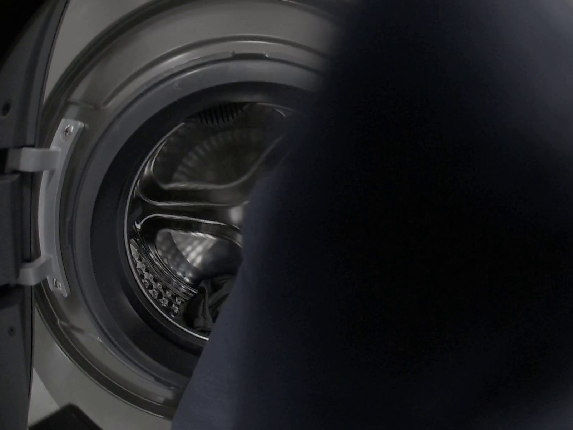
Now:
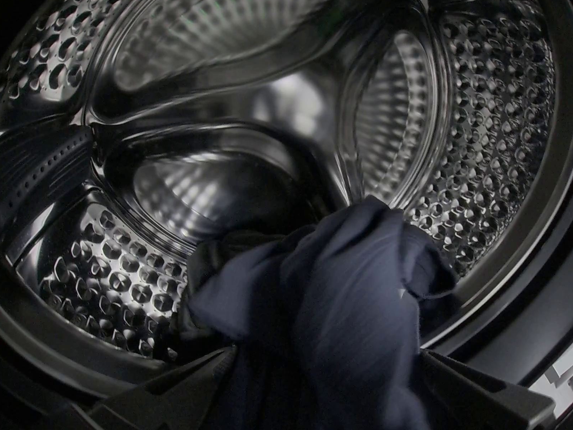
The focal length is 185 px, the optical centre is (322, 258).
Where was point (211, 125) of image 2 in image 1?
[206, 220]
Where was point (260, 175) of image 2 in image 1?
[230, 248]
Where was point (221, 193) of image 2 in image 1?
[208, 255]
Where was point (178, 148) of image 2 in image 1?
[188, 228]
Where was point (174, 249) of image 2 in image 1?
[174, 283]
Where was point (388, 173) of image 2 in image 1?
hidden
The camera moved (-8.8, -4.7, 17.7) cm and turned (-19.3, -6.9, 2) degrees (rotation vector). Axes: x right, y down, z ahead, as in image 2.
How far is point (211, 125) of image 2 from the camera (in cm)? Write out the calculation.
Same point in image 1: (206, 220)
Lens distortion: too large to triangulate
Depth ≈ 14.7 cm
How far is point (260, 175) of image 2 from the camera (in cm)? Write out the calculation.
Same point in image 1: (230, 248)
Lens distortion: too large to triangulate
Depth ≈ 20.5 cm
